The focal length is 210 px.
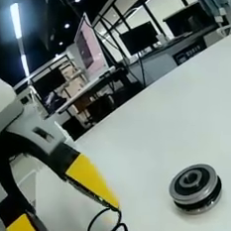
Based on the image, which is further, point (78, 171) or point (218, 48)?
point (218, 48)

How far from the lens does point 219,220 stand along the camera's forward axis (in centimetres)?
12.2

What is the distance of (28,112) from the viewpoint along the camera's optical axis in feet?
0.616

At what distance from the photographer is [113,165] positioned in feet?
1.024

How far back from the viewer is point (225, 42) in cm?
73.0

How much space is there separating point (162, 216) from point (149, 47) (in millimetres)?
2756

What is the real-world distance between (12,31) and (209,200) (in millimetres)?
4166

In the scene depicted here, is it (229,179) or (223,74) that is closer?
(229,179)

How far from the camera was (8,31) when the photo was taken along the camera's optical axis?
10.860 feet

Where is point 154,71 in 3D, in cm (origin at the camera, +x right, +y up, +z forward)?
(43.8, 52.5, 236.7)

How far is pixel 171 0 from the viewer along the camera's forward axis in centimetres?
330.0

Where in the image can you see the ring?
(105, 224)

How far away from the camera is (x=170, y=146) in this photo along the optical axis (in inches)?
10.44

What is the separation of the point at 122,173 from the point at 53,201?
143 millimetres

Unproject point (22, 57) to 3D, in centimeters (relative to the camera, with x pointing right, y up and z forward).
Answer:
(-208.0, 138.4, 432.9)

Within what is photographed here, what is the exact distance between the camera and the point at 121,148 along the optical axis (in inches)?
14.21

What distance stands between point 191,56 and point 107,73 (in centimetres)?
174.1

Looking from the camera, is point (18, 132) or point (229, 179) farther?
point (18, 132)
